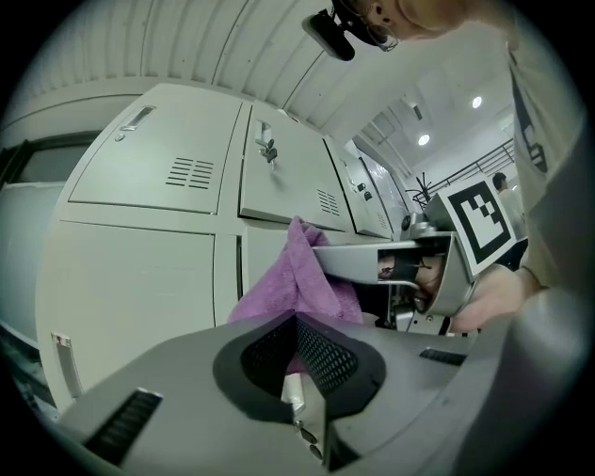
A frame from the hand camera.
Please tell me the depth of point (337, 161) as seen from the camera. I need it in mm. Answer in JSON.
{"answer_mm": 437}
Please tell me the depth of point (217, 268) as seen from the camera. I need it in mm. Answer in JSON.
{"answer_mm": 165}
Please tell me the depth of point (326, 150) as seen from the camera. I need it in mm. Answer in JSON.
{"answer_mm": 466}
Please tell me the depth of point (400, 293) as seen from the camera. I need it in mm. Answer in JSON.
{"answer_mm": 126}
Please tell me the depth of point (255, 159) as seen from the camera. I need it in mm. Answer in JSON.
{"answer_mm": 236}
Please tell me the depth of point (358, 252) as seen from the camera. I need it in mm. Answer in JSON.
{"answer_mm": 106}
